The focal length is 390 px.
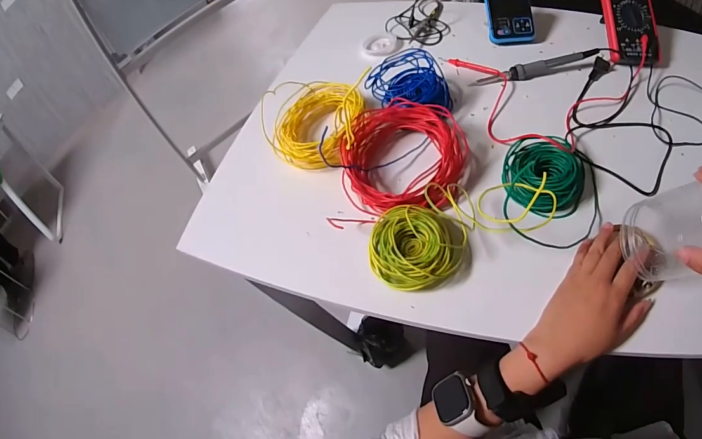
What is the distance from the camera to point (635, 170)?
0.367 meters

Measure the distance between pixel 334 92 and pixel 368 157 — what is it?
118 mm

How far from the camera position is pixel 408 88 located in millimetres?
490

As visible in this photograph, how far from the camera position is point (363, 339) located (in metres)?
0.932

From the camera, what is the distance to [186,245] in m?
0.506

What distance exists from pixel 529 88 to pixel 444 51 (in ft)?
0.518

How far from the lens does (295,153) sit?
0.516 metres

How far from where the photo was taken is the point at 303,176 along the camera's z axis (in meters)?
0.517

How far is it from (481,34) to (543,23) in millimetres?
113

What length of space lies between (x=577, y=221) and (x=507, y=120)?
17.1 cm

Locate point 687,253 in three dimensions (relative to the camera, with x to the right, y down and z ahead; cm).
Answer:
(24.1, 3.4, 20.5)

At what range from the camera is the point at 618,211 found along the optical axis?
0.352 metres

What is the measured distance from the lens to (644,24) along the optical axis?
0.407 metres

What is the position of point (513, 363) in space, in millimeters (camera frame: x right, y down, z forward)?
(135, 131, 305)

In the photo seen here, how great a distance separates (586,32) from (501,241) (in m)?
0.420

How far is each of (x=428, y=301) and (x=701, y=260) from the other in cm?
26.1

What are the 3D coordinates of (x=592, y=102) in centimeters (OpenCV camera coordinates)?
(32.4, -15.7, 43.6)

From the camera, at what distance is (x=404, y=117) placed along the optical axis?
0.473 m
